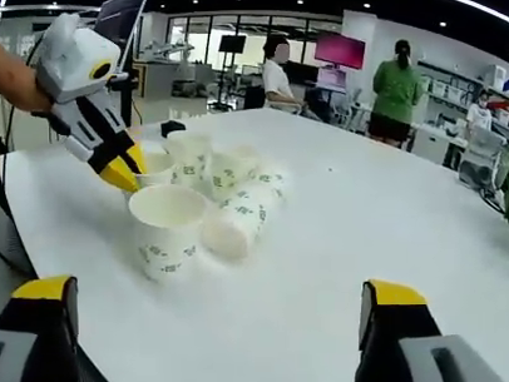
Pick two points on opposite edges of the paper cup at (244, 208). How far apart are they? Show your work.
Actual size: about 5.3 cm
Endpoints: (228, 198), (266, 223)
Apparent size = sqrt((266 - 228)^2 + (223 - 198)^2) = 45 px
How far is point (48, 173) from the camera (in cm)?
41.1
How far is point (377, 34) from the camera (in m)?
4.03
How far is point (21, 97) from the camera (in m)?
0.23
